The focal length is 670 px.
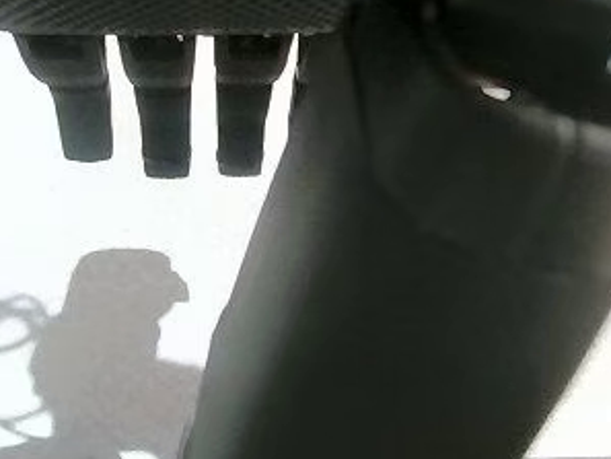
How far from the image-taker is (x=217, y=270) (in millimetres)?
604

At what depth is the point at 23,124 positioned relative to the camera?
0.57 metres

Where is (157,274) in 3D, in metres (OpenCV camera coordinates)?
(-0.132, 0.041, 0.584)

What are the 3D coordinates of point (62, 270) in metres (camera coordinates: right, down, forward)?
(-0.209, 0.036, 0.555)

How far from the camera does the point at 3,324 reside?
0.53 meters

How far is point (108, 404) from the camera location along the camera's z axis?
0.55m

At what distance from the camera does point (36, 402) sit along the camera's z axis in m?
0.53

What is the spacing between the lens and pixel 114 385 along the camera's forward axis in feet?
1.81

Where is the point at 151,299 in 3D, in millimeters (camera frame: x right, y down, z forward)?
(-136, 62, 577)

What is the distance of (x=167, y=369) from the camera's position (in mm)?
570

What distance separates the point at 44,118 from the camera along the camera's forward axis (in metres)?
0.58

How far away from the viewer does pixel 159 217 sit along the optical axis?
59.5cm
